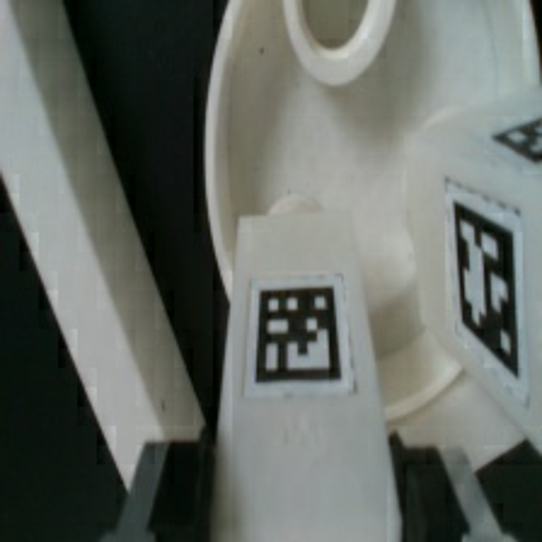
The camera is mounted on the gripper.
Quick one: depth of the point at (134, 279) in cm? Answer: Looks like 15cm.
Under 20cm from the camera, the point at (37, 189)? (yes/no) Answer: Yes.
The point at (405, 131) and the point at (95, 429): which of them is farther from the lens? Answer: I'd go with the point at (95, 429).
Compute the depth of the point at (105, 378) in camera coordinates. Measure in cm. Answer: About 14cm.
camera distance: the point at (25, 163) less than the point at (56, 330)? (yes/no) Answer: Yes.
Judging from the image, how far is the point at (405, 131) from the point at (105, 378) in cm? Answer: That's roughly 12cm.
